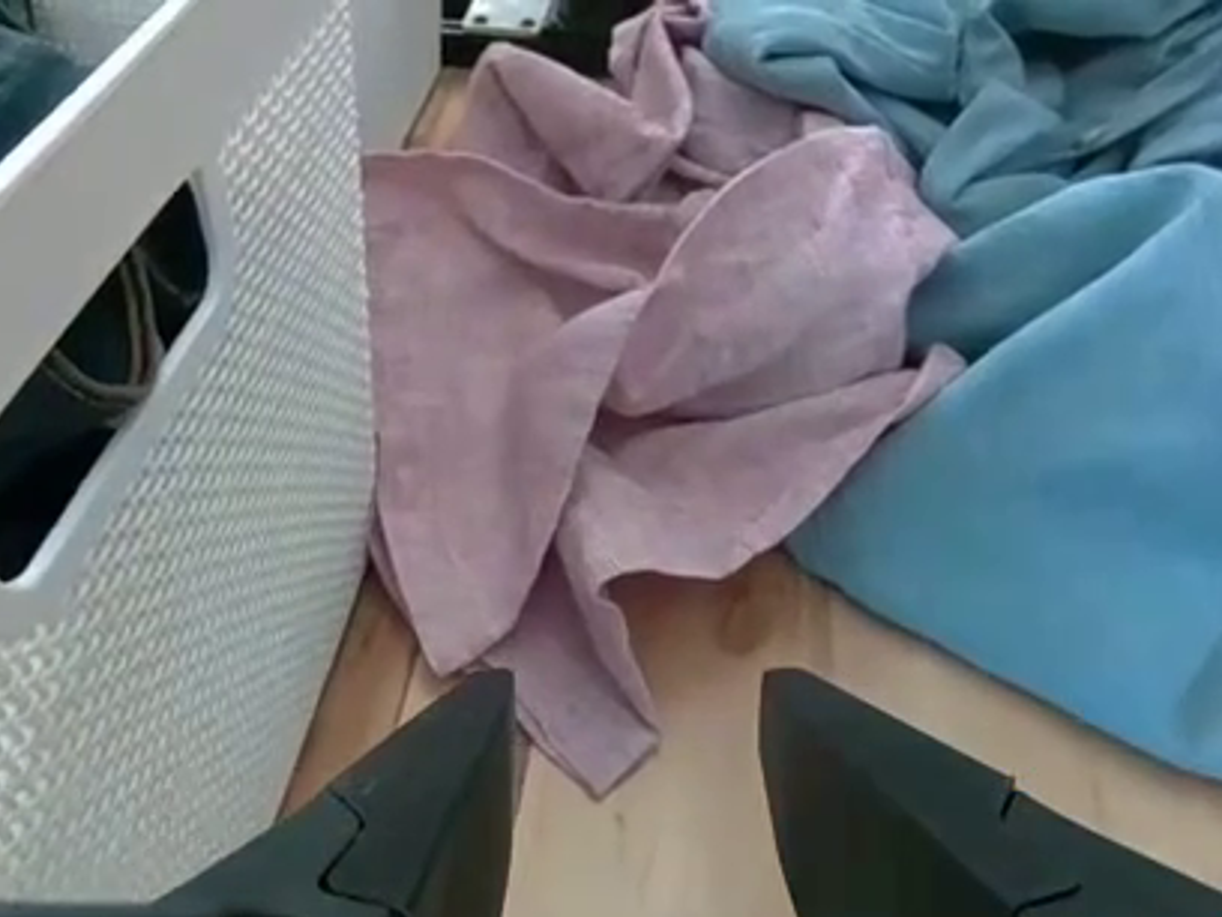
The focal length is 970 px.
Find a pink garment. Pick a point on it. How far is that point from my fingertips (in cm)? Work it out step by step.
Where the fingertips would meet: pixel (654, 718), depth: about 11.0 cm
Pink garment: pixel (654, 451), depth: about 33.2 cm
Forward = object depth - fingertip depth = 33.2 - 11.0 = 22.2 cm
Right of the fingertips: about 2.1 cm
Down from the fingertips: about -5.2 cm
Distance = sqrt(forward^2 + right^2 + down^2) = sqrt(22.2^2 + 2.1^2 + (-5.2)^2) = 22.9 cm
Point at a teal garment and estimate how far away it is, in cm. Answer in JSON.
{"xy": [1187, 316], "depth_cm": 26.3}
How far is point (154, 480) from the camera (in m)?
0.178
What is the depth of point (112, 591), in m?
0.170
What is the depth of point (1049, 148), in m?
0.376
